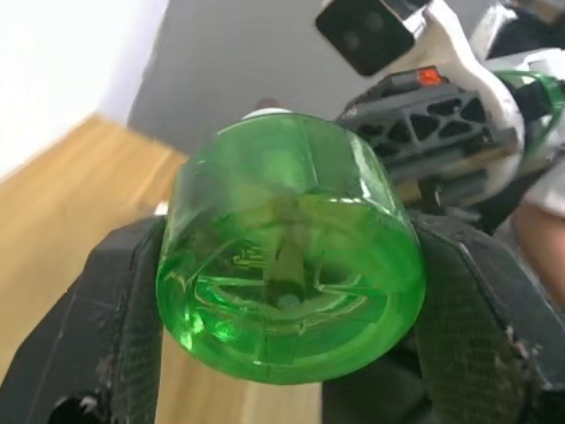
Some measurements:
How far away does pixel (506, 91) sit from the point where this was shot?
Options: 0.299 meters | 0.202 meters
0.202 meters
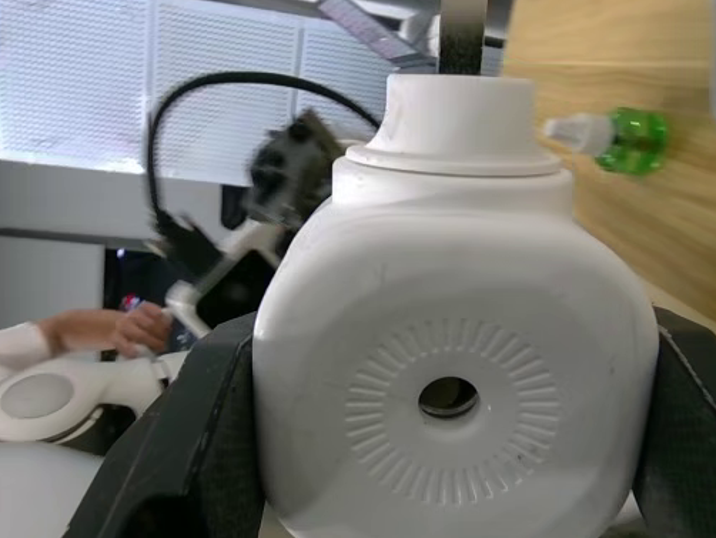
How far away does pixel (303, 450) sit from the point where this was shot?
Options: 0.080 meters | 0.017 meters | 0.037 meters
0.080 meters
